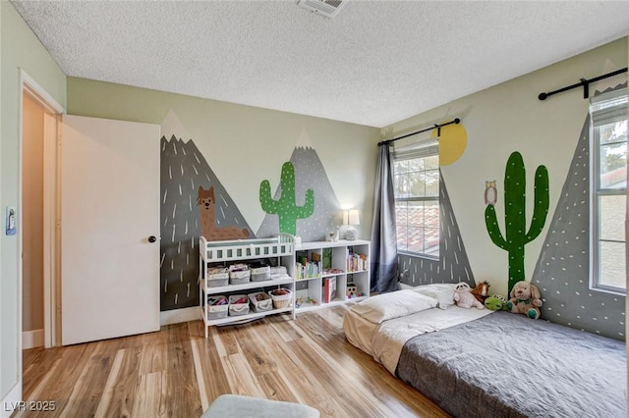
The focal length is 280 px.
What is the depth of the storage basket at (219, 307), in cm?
274.4
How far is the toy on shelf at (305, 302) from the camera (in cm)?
350.0
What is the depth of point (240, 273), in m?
2.83
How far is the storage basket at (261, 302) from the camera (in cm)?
297.1
